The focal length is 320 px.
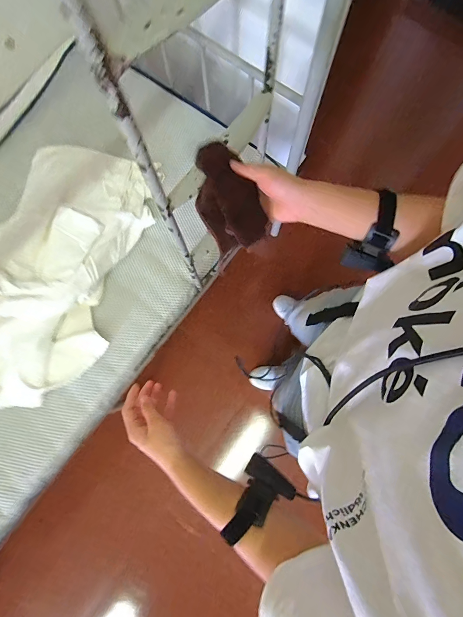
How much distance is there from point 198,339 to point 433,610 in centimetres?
129.4

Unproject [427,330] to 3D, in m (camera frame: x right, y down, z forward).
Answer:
(0.162, 0.018, 0.257)

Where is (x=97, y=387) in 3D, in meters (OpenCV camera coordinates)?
(-0.377, 0.222, 0.905)

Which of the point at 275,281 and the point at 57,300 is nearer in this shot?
the point at 57,300

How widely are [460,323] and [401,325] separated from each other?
0.219 feet

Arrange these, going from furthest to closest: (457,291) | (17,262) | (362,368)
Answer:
(17,262), (362,368), (457,291)

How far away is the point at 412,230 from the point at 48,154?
1004 mm

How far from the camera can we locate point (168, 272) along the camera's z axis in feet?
3.092

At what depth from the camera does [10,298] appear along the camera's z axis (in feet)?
2.661

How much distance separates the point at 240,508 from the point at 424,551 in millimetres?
245

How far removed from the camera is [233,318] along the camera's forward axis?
1453 mm

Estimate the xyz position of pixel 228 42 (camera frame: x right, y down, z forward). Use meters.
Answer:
(-0.010, -0.888, 1.046)

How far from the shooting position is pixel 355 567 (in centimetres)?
21.9

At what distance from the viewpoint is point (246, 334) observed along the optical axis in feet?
4.828

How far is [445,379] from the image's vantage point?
219 millimetres

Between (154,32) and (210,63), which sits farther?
(210,63)

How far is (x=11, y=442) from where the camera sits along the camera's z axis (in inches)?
34.80

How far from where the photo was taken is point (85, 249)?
2.876 feet

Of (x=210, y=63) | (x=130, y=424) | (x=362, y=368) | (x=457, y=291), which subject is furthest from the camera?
(x=210, y=63)

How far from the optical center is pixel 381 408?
10.85 inches

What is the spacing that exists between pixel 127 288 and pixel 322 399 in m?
0.705

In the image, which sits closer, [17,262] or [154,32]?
[154,32]
